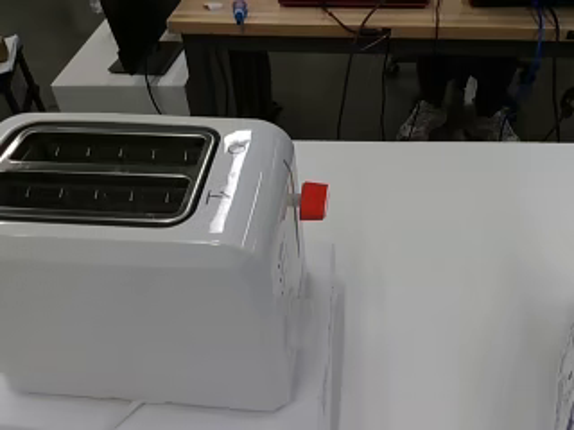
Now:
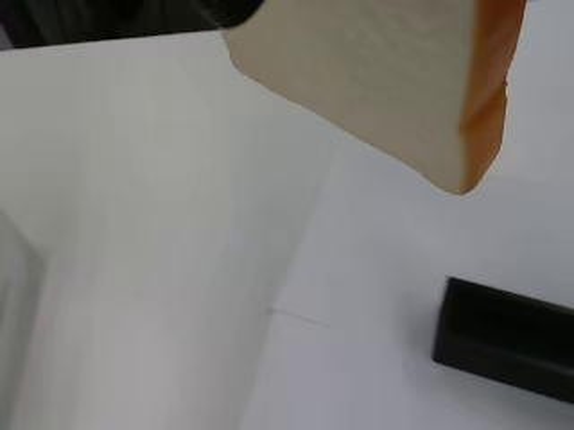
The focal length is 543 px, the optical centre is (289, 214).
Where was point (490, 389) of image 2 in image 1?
out of view
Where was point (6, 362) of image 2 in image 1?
[332, 360]
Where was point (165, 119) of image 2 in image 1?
[419, 199]
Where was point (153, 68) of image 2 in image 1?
[401, 162]
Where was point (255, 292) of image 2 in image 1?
[520, 335]
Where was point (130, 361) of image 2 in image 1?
[428, 372]
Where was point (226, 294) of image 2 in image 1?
[496, 334]
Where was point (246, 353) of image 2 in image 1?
[523, 379]
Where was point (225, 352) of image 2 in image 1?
[504, 376]
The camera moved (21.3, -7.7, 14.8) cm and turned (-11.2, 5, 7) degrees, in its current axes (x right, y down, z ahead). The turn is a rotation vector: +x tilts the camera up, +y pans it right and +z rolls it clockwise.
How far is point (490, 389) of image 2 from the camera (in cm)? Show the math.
In image 1: out of view, so can't triangulate
Depth ≈ 25.6 cm
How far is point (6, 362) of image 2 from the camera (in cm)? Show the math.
In image 1: (332, 360)
Lens distortion: small
Corrected for the turn = (332, 360) rotated by (11.2, -5, -7) degrees = (294, 247)
Disparity in x = 294 - 6 = 288 px
Pixels from centre = 294 - 289 = 5 px
Depth = (focal length · move right - pixels from centre · move ahead) / disparity = (543 · 21.3 - 5 · 14.8) / 288 = (11565.9 - 74) / 288 = 11491.9 / 288 = 39.9 cm
